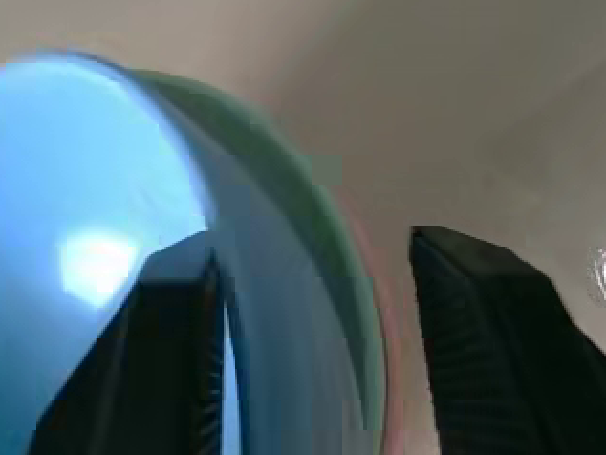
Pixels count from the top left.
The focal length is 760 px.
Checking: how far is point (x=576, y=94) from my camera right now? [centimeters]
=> 20.9 centimeters
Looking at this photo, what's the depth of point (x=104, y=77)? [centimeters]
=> 11.9 centimeters
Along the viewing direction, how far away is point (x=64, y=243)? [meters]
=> 0.180 meters
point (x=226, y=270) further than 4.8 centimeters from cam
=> yes
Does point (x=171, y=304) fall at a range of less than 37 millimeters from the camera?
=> no
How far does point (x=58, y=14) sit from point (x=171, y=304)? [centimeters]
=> 27.3 centimeters
